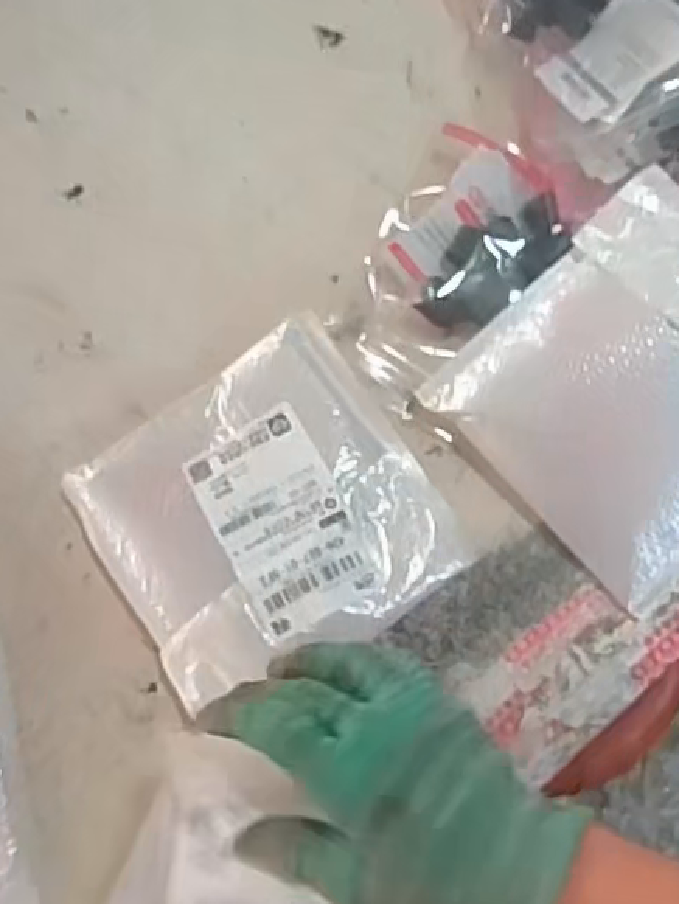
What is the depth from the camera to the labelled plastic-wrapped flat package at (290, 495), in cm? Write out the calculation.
Edges: (131, 613), (397, 430)
Physical size parallel to the image plane ≈ 19.1 cm
Size in pixels = √((397 - 131)² + (613 - 430)²) = 323 px
Focal length ≈ 940 px
Distance = focal length · physical size / size in pixels = 940 · 19.1 / 323 = 55.6 cm
